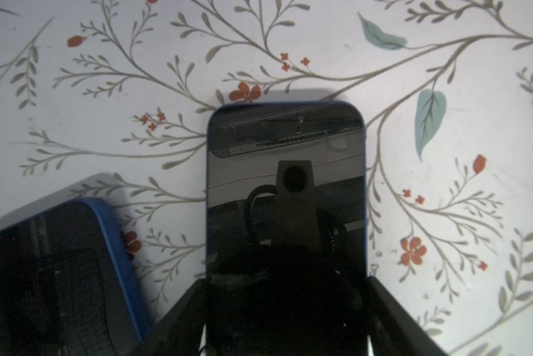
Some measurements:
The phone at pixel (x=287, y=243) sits 2.4 centimeters from the gripper's fingertips.
